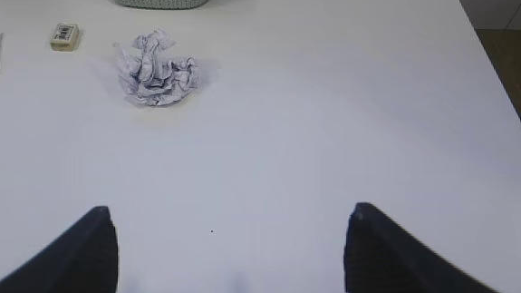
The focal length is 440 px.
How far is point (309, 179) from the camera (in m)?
0.385
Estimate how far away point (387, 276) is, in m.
0.093
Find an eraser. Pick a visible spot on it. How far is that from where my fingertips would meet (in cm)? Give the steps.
Where the fingertips would meet: pixel (228, 217), depth ≈ 12.1 cm
Eraser: pixel (64, 39), depth ≈ 47.6 cm
Forward = object depth − fingertip depth = 47.6 − 12.1 = 35.5 cm
Right of the fingertips ≈ -17.8 cm
Down from the fingertips ≈ -11.6 cm
Total distance = √(forward² + right² + down²) = √(35.5² + (-17.8)² + (-11.6)²) = 41.4 cm
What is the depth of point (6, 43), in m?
0.488
